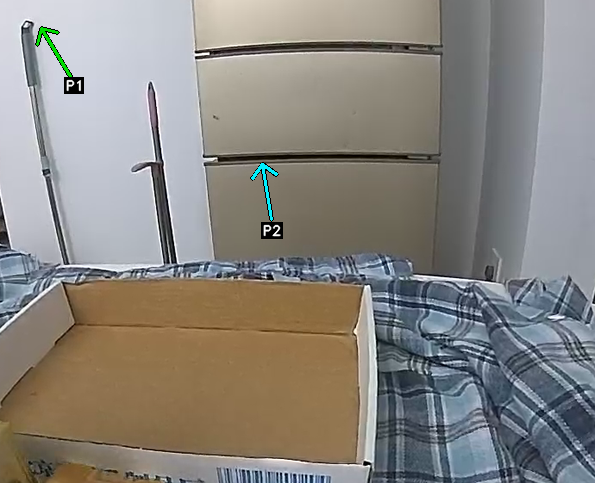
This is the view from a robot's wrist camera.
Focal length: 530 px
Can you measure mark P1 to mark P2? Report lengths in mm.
1047 millimeters
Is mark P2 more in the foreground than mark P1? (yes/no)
yes
